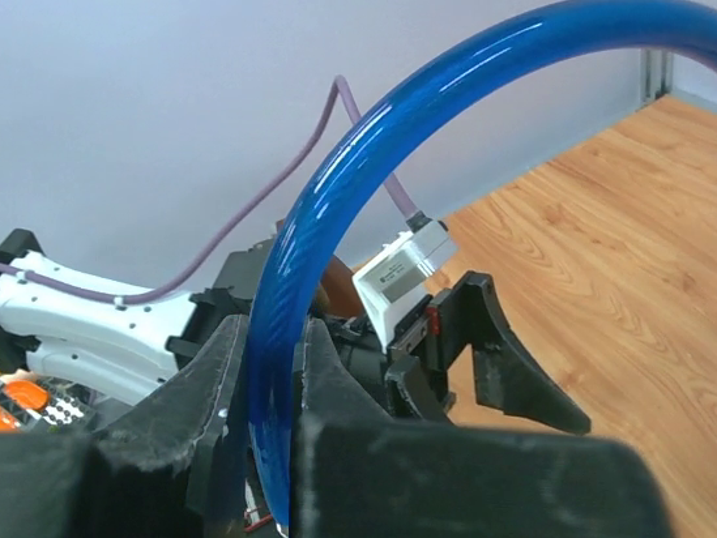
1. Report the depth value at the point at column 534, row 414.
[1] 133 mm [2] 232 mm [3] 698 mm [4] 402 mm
[4] 402 mm
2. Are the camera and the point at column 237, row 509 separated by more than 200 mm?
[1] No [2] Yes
[1] No
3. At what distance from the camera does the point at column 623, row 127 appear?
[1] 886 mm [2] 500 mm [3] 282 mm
[1] 886 mm
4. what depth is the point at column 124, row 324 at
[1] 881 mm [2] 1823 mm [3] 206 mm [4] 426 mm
[4] 426 mm
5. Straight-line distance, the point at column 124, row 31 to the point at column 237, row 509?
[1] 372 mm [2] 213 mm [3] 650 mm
[3] 650 mm
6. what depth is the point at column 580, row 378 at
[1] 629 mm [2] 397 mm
[1] 629 mm
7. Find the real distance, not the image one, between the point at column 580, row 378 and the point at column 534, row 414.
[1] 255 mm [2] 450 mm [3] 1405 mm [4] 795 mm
[1] 255 mm
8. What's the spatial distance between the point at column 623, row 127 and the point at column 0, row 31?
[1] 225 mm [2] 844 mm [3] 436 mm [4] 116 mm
[2] 844 mm
